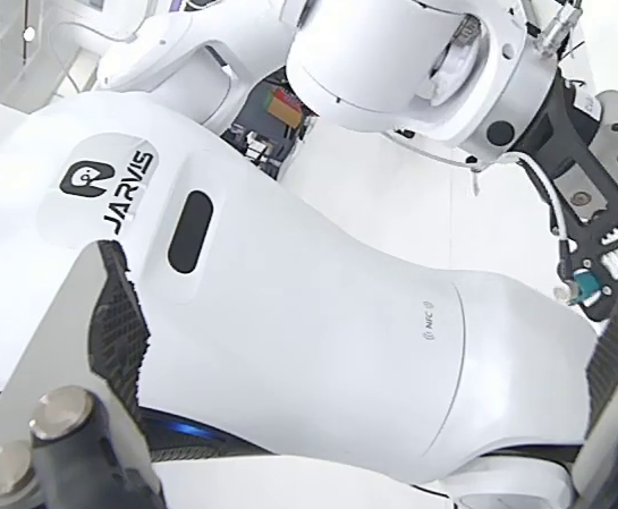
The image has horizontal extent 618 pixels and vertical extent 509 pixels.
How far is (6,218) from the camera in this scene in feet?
1.318

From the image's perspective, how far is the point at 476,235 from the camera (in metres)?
1.950

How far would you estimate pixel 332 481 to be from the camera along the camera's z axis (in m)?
2.317

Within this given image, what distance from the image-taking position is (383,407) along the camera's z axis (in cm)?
47.2

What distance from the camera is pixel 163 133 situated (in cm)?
43.4

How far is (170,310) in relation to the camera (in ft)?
1.298

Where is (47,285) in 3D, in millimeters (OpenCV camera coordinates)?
(-167, 19, 379)

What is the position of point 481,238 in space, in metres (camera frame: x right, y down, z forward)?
(0.597, -0.049, 1.910)

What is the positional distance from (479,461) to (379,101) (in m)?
0.376

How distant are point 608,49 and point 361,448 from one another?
0.540 metres

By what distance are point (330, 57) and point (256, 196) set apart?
19.7 cm

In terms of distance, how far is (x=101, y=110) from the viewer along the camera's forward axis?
447 millimetres

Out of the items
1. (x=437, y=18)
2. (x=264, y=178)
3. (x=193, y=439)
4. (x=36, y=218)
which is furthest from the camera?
(x=264, y=178)

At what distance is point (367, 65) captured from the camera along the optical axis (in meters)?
0.274

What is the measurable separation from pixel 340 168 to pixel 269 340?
135.40 inches

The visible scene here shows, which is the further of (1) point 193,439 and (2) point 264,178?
(2) point 264,178

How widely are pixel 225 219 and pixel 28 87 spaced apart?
6.392 m

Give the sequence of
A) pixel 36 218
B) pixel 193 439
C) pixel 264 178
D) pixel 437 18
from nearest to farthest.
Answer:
pixel 437 18
pixel 36 218
pixel 193 439
pixel 264 178

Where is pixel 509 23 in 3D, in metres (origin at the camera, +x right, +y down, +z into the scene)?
(0.099, -0.119, 0.261)

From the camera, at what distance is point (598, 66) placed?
24.14 inches

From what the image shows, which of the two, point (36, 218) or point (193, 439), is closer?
point (36, 218)

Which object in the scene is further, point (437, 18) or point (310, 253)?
point (310, 253)

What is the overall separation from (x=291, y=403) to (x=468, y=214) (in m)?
1.729
